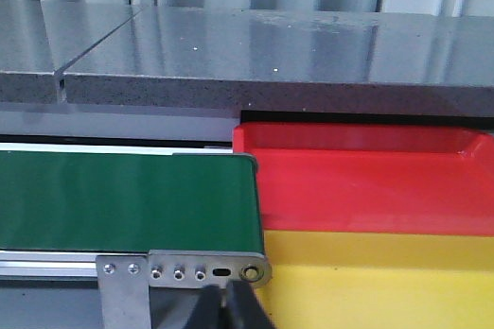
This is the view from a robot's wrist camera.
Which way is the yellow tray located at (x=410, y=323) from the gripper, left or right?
right
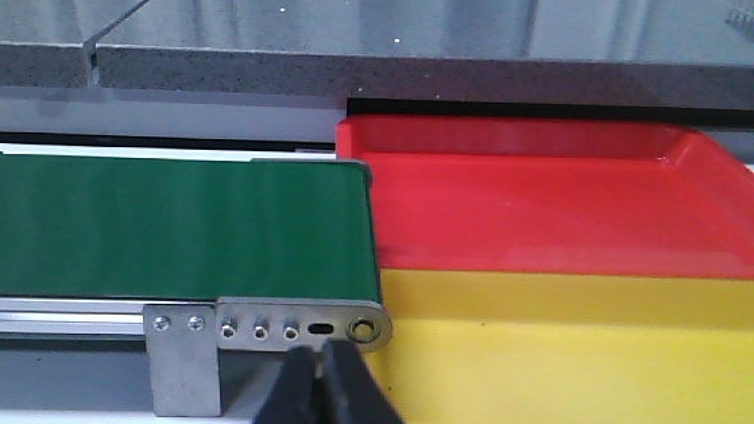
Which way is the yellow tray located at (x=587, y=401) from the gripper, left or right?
right
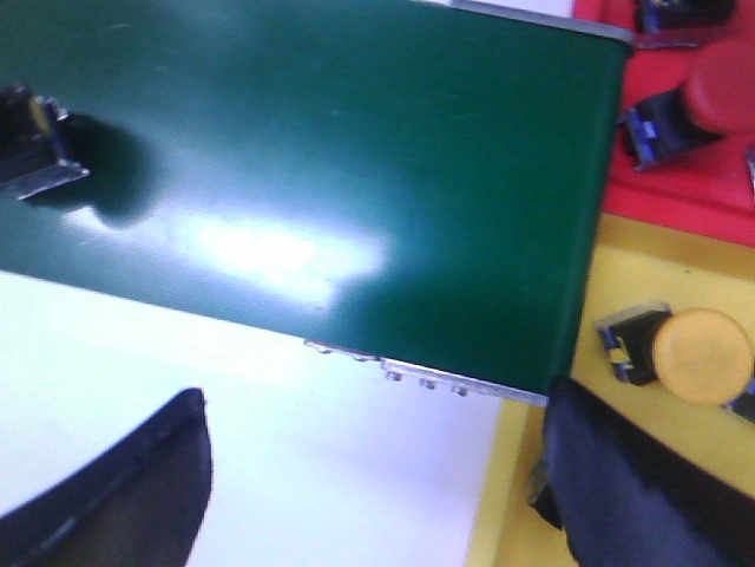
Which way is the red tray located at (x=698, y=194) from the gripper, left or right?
right
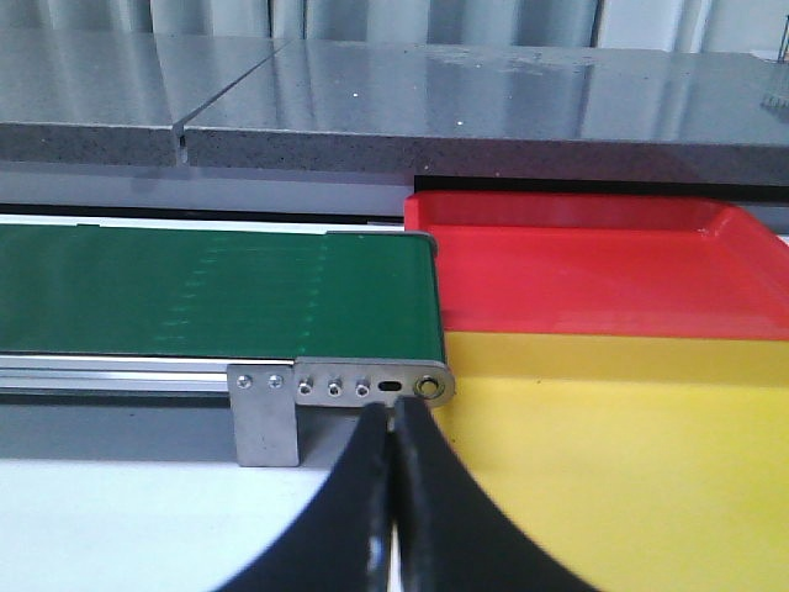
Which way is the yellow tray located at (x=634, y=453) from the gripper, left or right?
right
